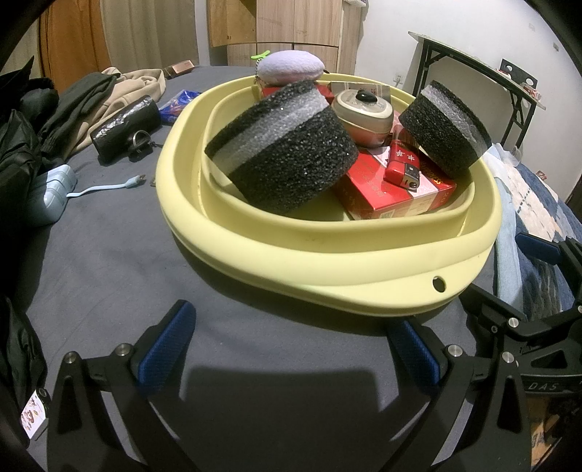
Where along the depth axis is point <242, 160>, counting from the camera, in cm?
Roughly 8.5 cm.
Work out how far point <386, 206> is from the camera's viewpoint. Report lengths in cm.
Roughly 11.3 cm.
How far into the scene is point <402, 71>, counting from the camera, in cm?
126.2 cm.
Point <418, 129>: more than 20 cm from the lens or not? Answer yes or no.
No
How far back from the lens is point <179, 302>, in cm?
9.5 cm.
